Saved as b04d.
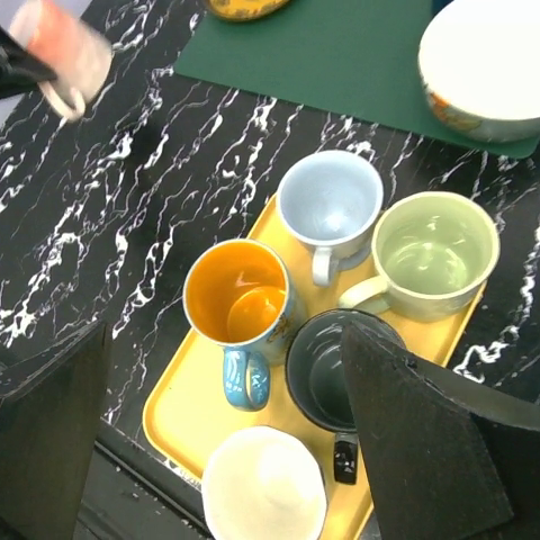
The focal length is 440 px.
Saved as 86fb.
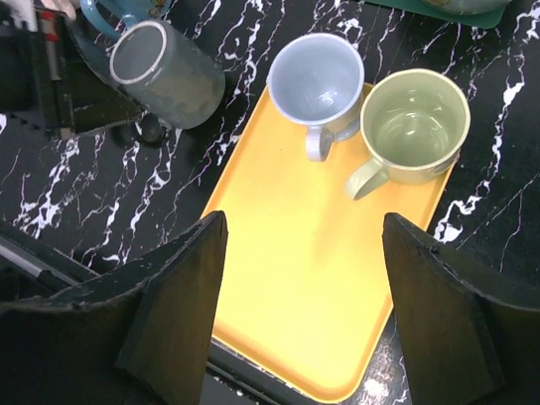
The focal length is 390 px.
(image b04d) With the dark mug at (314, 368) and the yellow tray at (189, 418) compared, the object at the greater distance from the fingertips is the yellow tray.
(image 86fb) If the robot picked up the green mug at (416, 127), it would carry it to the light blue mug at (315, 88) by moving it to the left in the frame.
